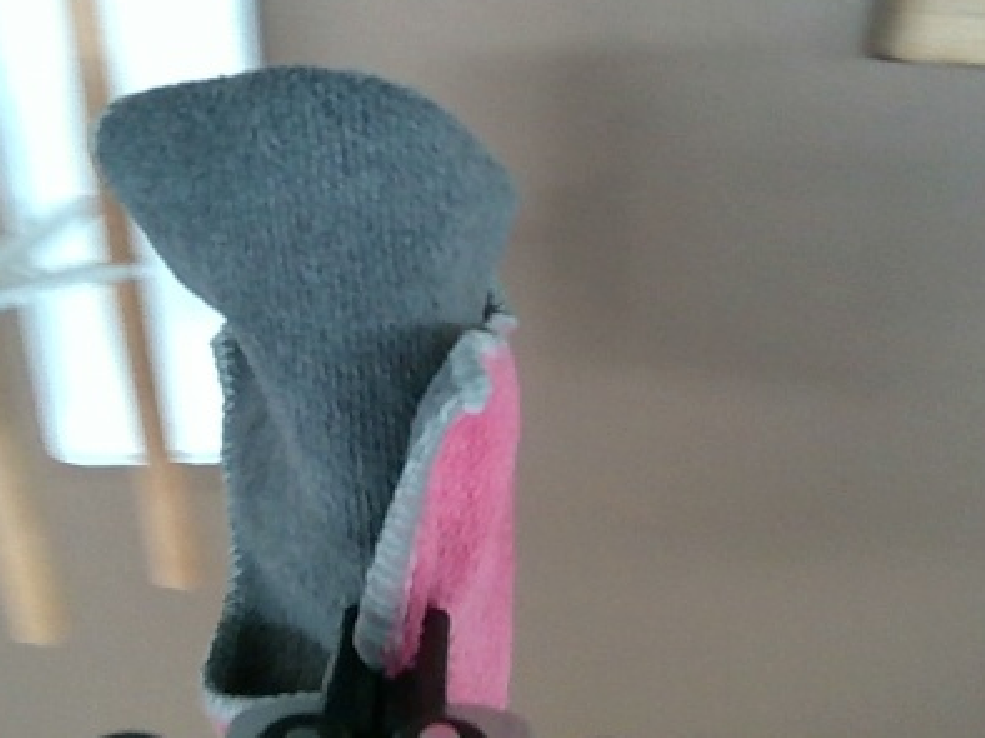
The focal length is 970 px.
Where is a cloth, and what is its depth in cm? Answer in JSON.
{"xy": [328, 303], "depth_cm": 15.1}
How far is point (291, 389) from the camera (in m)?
0.15
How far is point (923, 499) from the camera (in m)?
0.45
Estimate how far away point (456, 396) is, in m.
0.14
